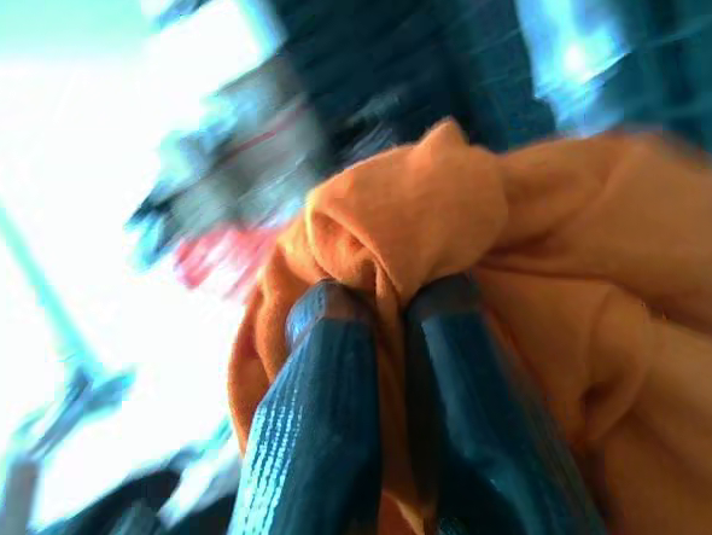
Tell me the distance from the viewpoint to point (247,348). 4.1 inches
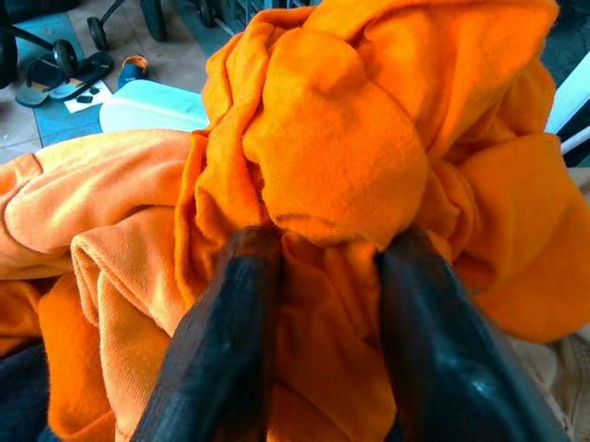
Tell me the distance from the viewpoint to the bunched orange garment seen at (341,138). 3.1 inches
